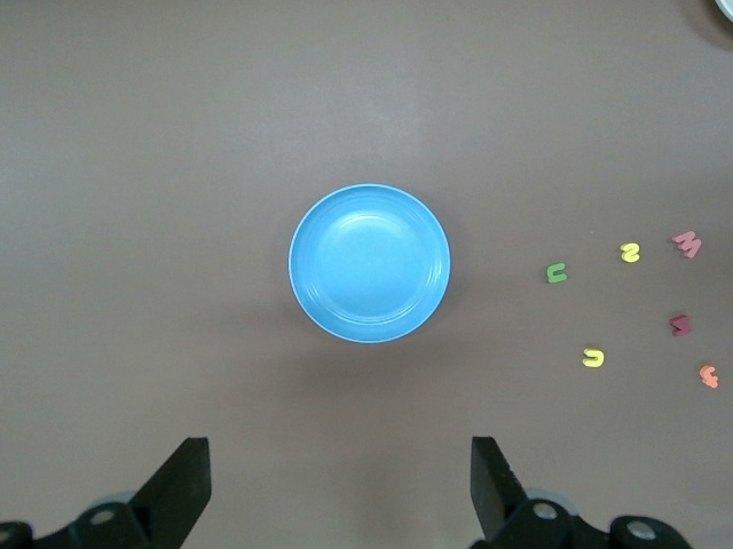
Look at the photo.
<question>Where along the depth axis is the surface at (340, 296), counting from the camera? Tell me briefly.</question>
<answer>About 568 millimetres.</answer>
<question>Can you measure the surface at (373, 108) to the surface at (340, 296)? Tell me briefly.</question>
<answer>It's about 236 millimetres.</answer>
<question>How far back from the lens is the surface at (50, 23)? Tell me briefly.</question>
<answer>515 millimetres or so.</answer>
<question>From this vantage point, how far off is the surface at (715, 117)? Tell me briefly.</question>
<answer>The camera is 543 millimetres from the surface at (715, 117).</answer>
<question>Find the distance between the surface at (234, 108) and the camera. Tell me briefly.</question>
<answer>Looks like 533 millimetres.</answer>
